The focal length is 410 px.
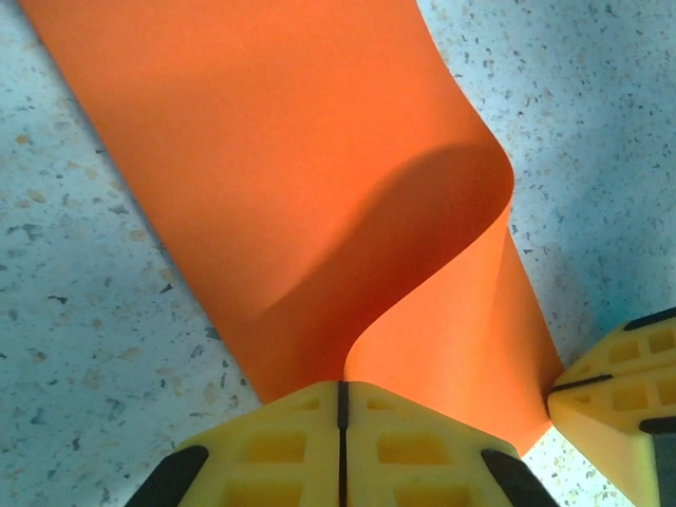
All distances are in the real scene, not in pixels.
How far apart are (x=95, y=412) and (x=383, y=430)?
6.7cm

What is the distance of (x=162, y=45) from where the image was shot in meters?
0.094

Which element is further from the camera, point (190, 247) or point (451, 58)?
point (451, 58)

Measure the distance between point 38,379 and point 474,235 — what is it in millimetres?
124

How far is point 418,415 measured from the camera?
2.87 inches

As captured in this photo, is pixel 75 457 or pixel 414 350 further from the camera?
pixel 414 350

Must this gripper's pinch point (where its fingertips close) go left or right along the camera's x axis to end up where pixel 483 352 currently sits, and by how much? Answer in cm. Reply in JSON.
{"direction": "right", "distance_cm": 4.8}

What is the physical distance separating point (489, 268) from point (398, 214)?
0.038m

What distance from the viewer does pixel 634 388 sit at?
5.04 inches

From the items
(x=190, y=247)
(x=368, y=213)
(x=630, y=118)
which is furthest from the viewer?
(x=630, y=118)

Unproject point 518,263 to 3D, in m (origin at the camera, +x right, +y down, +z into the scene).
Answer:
(0.063, 0.004, 0.143)

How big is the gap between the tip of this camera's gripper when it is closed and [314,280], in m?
0.034

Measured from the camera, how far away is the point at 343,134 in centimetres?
11.4

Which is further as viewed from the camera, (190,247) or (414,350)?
(414,350)

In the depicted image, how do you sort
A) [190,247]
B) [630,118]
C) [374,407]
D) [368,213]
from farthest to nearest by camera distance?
[630,118], [368,213], [190,247], [374,407]

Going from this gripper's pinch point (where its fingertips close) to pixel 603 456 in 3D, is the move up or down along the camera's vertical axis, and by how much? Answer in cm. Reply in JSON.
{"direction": "down", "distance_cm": 3.1}

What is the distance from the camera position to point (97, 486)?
9.2 cm

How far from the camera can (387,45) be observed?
0.119 m

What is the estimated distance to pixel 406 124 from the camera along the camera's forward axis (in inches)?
4.85

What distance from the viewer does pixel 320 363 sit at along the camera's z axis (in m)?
0.113

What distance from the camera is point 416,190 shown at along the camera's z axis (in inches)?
4.94

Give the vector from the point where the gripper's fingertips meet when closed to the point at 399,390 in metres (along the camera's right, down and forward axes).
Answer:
(0.017, 0.006, 0.027)

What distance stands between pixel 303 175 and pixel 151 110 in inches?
1.54

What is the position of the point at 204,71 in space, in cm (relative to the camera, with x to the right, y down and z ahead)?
(-3.2, -4.4, 9.8)

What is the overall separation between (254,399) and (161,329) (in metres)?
0.030

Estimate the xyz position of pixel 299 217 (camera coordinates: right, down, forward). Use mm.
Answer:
(-10, -10, 110)
